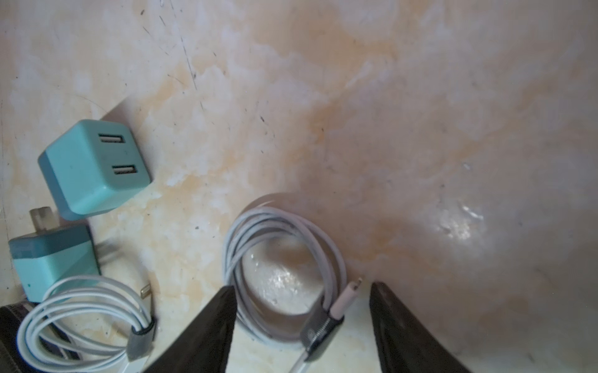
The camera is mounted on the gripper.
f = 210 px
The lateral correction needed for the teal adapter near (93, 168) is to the left.
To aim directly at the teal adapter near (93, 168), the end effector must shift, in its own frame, up.
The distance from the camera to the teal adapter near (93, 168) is 4.4 in.
